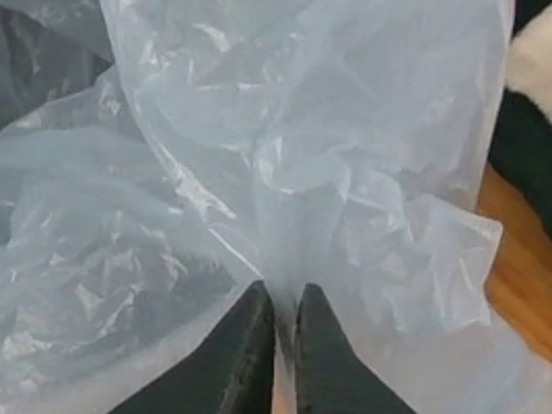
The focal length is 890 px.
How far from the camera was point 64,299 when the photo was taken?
158 mm

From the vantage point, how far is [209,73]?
0.16m

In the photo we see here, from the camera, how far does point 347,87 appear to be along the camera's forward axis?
160 mm

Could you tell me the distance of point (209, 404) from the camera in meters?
0.09

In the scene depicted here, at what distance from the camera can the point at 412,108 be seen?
0.548 feet

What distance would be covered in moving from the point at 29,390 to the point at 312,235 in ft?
0.18

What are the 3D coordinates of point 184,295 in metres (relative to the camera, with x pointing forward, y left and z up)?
(0.158, 0.016, -0.016)

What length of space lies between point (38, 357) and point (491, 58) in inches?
4.14

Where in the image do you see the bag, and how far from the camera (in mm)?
(279, 9), 160 mm

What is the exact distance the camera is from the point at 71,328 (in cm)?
15.7

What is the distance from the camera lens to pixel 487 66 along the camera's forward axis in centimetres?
17.9

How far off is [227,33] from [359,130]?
0.03 metres

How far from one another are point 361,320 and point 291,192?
0.03 meters

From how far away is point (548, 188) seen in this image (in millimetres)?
366

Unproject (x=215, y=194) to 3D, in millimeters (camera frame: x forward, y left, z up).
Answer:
(153, 10, 2)
